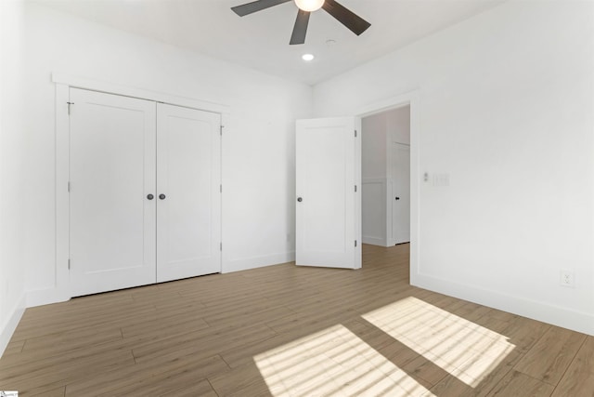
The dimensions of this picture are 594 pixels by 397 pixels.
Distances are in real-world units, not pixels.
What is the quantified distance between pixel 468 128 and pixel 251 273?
9.42 ft

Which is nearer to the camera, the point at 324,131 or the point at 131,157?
the point at 131,157

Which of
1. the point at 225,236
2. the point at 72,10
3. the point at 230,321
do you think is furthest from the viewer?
the point at 225,236

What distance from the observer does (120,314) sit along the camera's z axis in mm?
2369

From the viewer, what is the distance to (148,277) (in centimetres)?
314

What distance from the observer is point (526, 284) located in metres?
2.36

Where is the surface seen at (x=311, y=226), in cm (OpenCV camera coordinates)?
(20, 39, 404)

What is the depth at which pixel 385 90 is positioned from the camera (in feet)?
11.4

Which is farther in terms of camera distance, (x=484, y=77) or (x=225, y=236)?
(x=225, y=236)

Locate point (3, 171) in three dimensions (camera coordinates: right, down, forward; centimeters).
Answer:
(-190, -17, 186)

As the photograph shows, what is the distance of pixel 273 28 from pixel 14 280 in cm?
308

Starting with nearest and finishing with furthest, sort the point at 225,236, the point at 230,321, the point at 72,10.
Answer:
the point at 230,321
the point at 72,10
the point at 225,236

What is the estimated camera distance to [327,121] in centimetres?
395

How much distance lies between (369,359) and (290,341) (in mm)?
514

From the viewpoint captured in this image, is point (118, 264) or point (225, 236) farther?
point (225, 236)

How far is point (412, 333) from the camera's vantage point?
6.66 ft

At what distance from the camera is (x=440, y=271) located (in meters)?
2.95

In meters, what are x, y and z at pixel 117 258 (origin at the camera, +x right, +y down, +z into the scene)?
(-1.84, 0.62, 2.95)

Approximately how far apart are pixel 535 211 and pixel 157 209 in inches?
140

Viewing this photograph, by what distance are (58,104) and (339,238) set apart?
3347 millimetres

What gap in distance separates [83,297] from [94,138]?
5.05 feet

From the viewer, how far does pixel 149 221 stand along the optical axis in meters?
3.14

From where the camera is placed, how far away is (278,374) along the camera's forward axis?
1.56 meters
